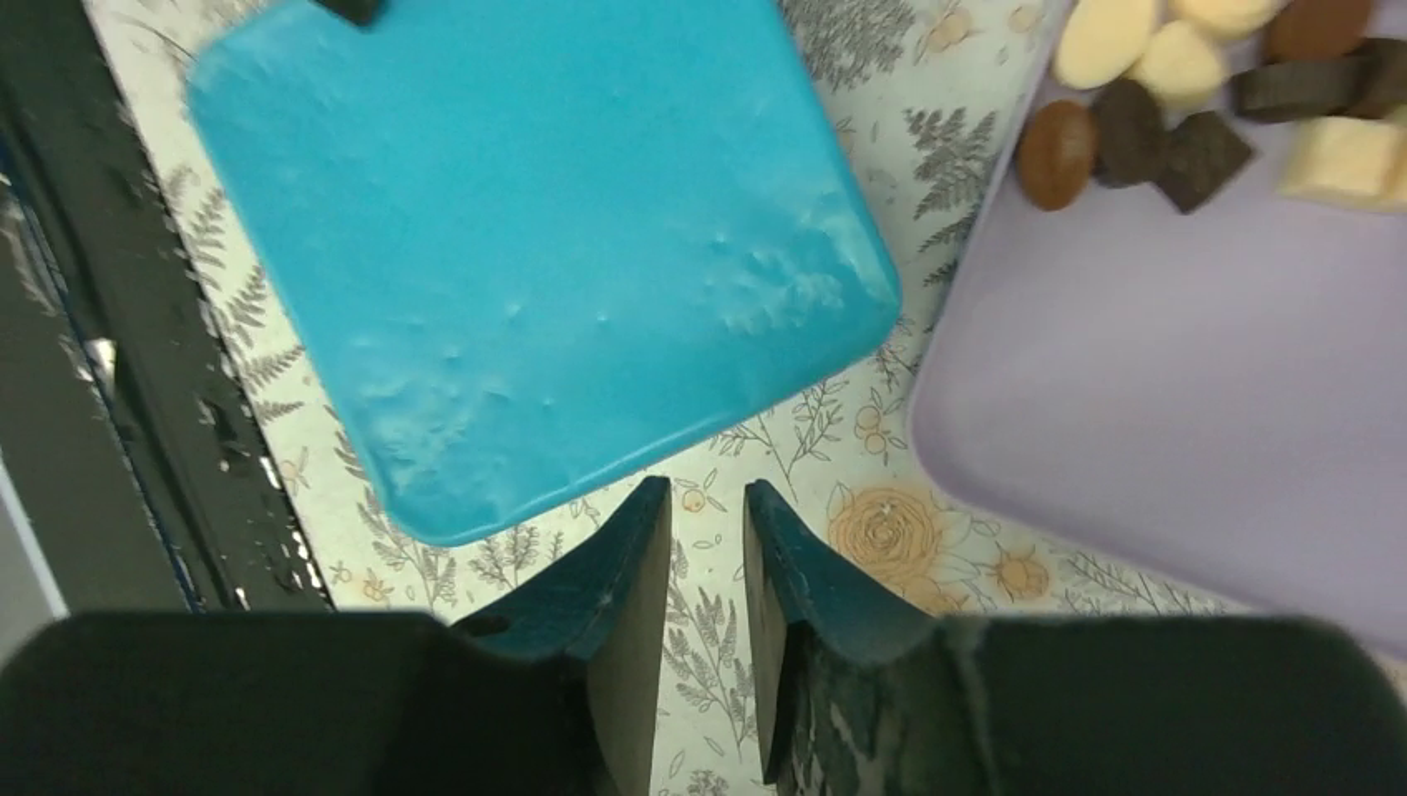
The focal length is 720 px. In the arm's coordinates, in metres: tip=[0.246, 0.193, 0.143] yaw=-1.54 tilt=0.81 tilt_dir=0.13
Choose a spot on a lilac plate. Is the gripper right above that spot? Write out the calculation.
Lilac plate: at (1160, 402)
Where the gripper would land: (747, 427)
Error right in the image ≈ 0.155 m
Error up in the image ≈ 0.011 m
Image right, in the arm's axes = (cos(yaw), sin(yaw)) = (cos(-1.54), sin(-1.54)) = (0.031, -1.000)
Image up, in the arm's axes = (-sin(yaw), cos(yaw)) = (1.000, 0.031)
Move = error right × image right + error up × image up = 0.155 × (0.031, -1.000) + 0.011 × (1.000, 0.031) = (0.016, -0.155) m
Target = tip + move = (0.246, 0.193) + (0.016, -0.155) = (0.262, 0.038) m
Length of the move = √(0.016² + (-0.155)²) = 0.156 m
Lined up (within 0.02 m)? 0.156 ≥ 0.02, so no
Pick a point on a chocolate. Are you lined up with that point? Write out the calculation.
Chocolate: at (1208, 153)
Where the gripper would land: (747, 427)
Error right in the image ≈ 0.159 m
Error up in the image ≈ 0.097 m
Image right, in the arm's axes = (cos(yaw), sin(yaw)) = (cos(-1.54), sin(-1.54)) = (0.031, -1.000)
Image up, in the arm's axes = (-sin(yaw), cos(yaw)) = (1.000, 0.031)
Move = error right × image right + error up × image up = 0.159 × (0.031, -1.000) + 0.097 × (1.000, 0.031) = (0.102, -0.156) m
Target = tip + move = (0.246, 0.193) + (0.102, -0.156) = (0.348, 0.037) m
Length of the move = √(0.102² + (-0.156)²) = 0.186 m
Lined up (within 0.02 m)? 0.186 ≥ 0.02, so no
